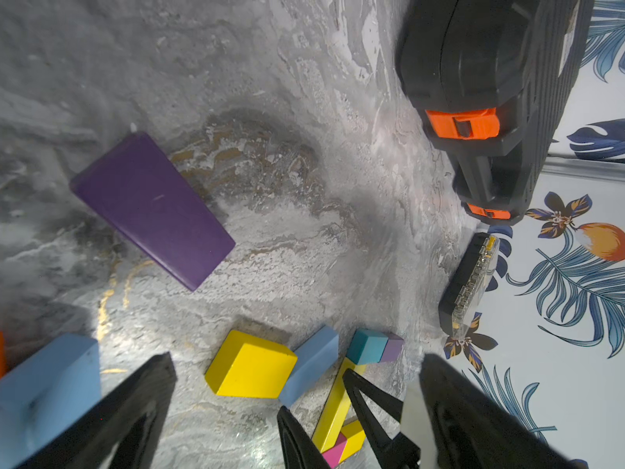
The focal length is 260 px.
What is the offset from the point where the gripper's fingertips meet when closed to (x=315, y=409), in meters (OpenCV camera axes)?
(0.008, 0.116, 0.173)

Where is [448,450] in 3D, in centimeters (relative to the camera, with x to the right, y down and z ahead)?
(4.2, 6.2, 8.6)

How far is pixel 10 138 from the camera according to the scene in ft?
0.238

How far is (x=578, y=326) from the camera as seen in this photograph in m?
0.604

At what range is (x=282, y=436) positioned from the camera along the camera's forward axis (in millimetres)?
226

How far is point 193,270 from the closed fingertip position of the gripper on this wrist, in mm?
59

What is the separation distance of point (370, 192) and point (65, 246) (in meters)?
0.201

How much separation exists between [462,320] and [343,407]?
0.332 meters

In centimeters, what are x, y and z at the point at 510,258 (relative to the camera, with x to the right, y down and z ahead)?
(50.2, 5.6, 70.5)

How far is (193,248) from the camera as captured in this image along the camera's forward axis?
11.0cm

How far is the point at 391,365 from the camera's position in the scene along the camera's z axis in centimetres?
41.1

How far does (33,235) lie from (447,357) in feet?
2.767

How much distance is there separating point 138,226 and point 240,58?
0.272ft

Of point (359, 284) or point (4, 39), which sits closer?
point (4, 39)

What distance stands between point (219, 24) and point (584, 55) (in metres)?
0.600

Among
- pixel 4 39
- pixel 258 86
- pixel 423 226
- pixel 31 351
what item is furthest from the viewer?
pixel 423 226

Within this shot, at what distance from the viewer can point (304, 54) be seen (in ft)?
0.463

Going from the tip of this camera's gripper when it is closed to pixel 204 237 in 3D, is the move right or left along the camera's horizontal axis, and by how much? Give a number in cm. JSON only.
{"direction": "left", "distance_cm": 4.2}

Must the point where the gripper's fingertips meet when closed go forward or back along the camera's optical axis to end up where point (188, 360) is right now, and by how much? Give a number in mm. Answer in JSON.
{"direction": "forward", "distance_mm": 46}

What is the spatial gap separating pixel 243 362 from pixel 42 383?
0.090 meters

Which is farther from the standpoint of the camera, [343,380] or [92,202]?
[343,380]

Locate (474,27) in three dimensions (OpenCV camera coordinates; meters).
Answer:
(0.098, -0.118, 0.160)

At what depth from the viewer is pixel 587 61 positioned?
440mm

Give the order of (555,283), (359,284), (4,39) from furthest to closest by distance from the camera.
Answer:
(555,283) → (359,284) → (4,39)

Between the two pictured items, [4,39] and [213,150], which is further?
[213,150]

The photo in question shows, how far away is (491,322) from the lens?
2.283ft

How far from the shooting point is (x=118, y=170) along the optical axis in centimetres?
8.3
